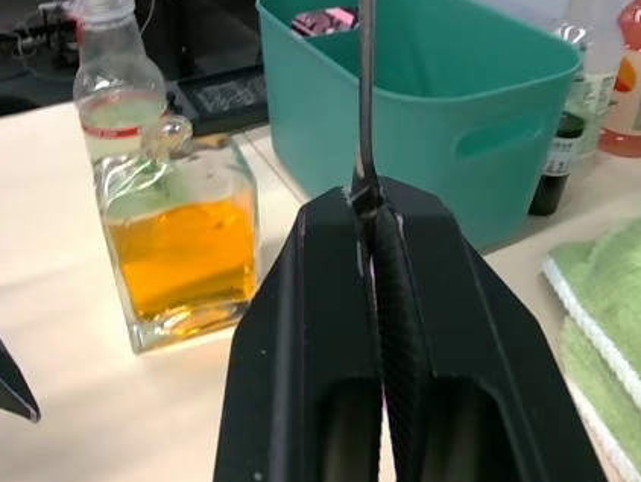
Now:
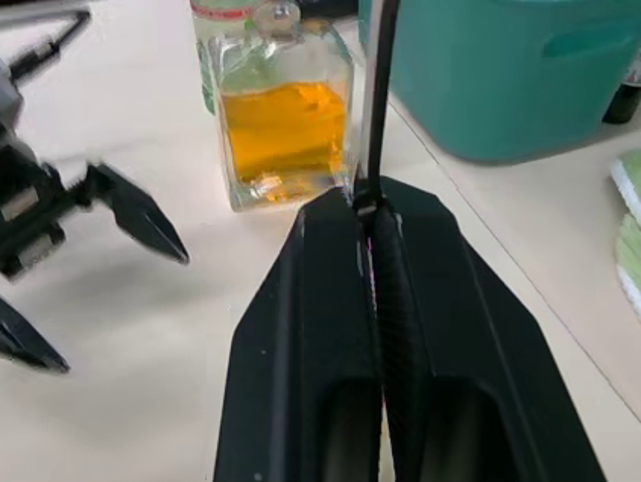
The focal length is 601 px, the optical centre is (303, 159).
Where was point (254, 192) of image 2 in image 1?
[159, 328]
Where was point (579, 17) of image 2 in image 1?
[489, 113]
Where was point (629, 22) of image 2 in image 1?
[539, 113]
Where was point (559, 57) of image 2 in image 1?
[474, 154]
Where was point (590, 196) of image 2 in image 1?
[526, 298]
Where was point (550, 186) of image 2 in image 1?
hidden
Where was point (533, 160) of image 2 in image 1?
hidden
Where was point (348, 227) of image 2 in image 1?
on the gripper
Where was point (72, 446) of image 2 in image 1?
out of view
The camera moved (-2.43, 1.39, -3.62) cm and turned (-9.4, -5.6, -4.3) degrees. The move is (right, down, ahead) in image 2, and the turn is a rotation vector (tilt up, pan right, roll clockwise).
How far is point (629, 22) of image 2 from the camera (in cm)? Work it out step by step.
Match in image 1: (539, 113)
Lens distortion: small
Corrected for the turn = (539, 113) rotated by (9.4, 5.6, 4.3) degrees = (624, 29)
Shift in y = 29 − 22 = 7 px, too small to triangulate
Estimated depth ≈ 40.6 cm
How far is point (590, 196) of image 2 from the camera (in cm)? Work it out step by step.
Match in image 1: (526, 298)
Lens distortion: small
Corrected for the turn = (526, 298) rotated by (9.4, 5.6, 4.3) degrees = (581, 219)
Shift in y = 219 − 196 = 23 px
Pixels from centre = 219 − 159 = 60 px
Depth = (focal length × move down − pixels from centre × move ahead) ÷ shift = (601 × 1.39 − 60 × (-3.62)) ÷ 23 = (835.39 − (-217.2)) ÷ 23 = 1052.59 ÷ 23 = 45.8 cm
